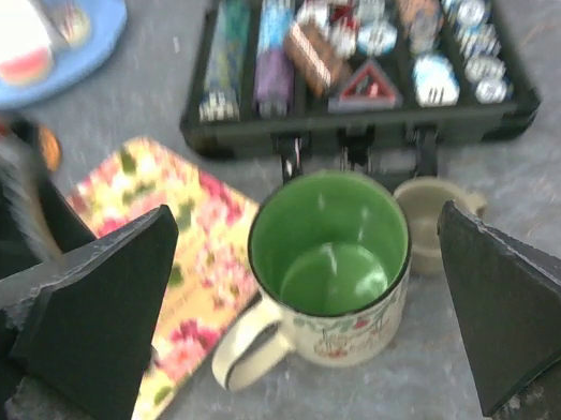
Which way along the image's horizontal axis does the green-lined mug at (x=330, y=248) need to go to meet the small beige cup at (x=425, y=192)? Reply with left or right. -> right
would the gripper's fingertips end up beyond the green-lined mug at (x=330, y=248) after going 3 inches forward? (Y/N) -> N
